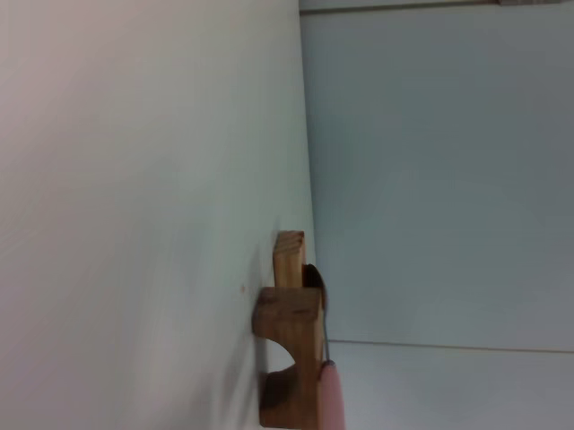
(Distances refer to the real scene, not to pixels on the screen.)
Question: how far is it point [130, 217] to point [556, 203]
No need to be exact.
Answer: The distance is about 49 centimetres.

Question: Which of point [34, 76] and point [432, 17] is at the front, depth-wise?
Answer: Closer: point [34, 76]

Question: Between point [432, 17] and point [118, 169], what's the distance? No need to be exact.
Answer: The distance is about 40 centimetres.

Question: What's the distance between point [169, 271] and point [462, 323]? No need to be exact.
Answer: Somewhere around 54 centimetres.

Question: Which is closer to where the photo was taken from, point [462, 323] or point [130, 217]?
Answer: Point [130, 217] is closer.

